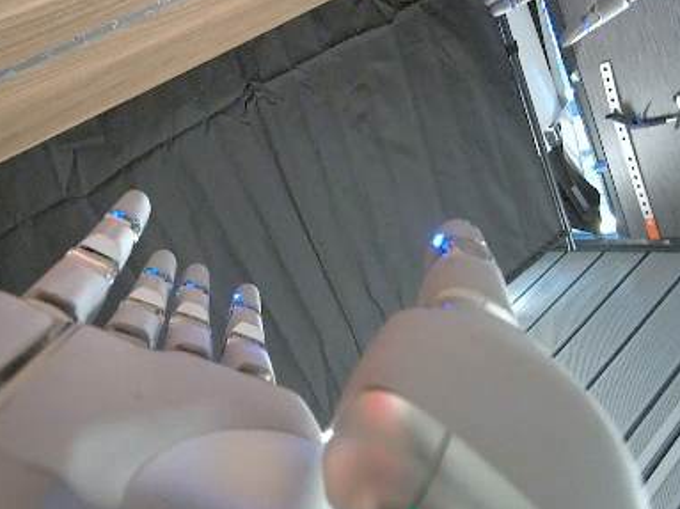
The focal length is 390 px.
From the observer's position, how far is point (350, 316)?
3.388ft

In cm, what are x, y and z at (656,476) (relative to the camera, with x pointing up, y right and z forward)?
(-64.0, 95.4, 143.9)

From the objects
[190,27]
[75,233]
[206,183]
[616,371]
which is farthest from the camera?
[616,371]

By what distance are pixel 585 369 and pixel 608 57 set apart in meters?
1.329

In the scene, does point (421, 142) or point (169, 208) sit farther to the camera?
point (421, 142)

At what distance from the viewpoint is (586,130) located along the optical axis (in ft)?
7.743

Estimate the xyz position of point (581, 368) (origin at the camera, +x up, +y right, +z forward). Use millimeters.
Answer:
(-457, 1012, 1941)

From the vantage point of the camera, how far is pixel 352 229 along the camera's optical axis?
39.89 inches

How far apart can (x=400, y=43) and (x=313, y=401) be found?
33.64 inches

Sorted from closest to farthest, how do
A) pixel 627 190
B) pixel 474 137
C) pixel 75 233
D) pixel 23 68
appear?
pixel 23 68
pixel 75 233
pixel 474 137
pixel 627 190

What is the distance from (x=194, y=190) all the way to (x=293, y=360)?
449 millimetres

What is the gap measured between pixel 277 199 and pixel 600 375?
1.653 meters

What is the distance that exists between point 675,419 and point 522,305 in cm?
95.8

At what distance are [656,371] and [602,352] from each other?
20.0 cm

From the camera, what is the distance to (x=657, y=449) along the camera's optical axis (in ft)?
4.944

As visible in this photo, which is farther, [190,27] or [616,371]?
[616,371]

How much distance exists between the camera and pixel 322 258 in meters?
0.969

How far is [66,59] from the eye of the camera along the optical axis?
1.236ft

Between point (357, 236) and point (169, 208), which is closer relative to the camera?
point (169, 208)

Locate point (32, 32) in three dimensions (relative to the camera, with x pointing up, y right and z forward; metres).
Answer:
(0.181, -0.269, 0.301)

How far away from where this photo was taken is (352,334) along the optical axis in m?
1.041

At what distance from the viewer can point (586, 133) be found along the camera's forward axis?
237.2 centimetres

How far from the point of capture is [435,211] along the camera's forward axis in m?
1.148
